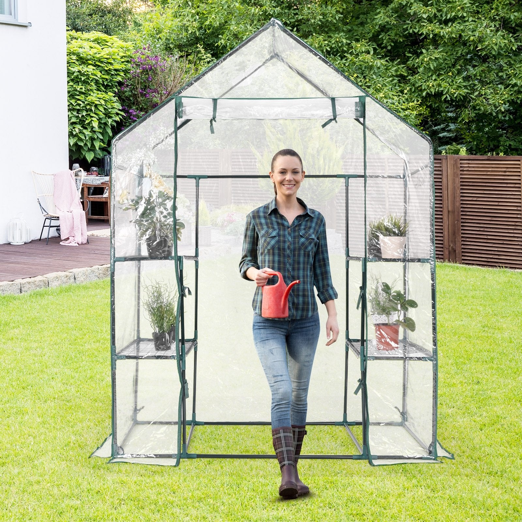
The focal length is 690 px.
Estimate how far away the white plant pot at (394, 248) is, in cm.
336.1
